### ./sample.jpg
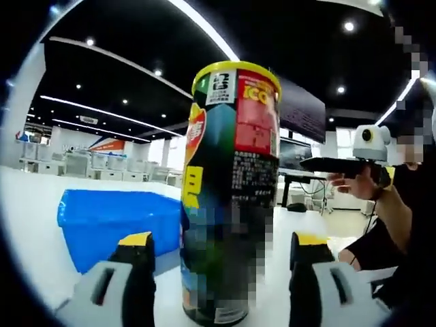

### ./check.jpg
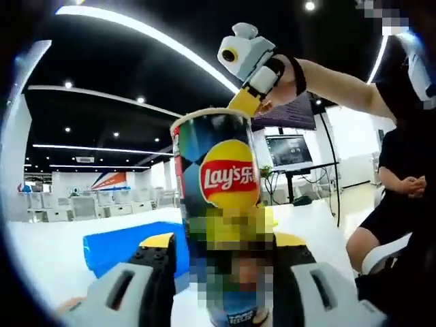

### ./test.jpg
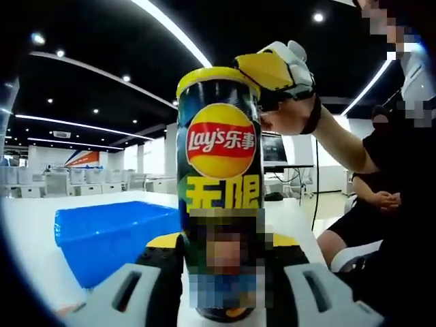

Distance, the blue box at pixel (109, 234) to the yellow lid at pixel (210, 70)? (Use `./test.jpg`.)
Around 0.20 metres, point to point.
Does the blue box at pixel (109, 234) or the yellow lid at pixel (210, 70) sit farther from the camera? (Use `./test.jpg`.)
The blue box is further away.
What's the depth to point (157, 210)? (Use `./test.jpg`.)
0.27 metres.
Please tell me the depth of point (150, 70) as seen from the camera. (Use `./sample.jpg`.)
Looks like 2.07 metres.
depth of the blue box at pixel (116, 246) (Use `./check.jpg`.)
Somewhere near 0.21 metres.
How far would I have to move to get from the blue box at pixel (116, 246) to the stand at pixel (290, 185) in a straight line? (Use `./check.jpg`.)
About 0.91 metres.
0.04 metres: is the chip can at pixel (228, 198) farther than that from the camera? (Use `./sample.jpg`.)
yes
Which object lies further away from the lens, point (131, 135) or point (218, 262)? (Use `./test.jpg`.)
The more distant is point (131, 135).
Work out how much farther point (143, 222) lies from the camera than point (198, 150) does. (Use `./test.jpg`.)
Point (143, 222) is 0.09 metres farther back.
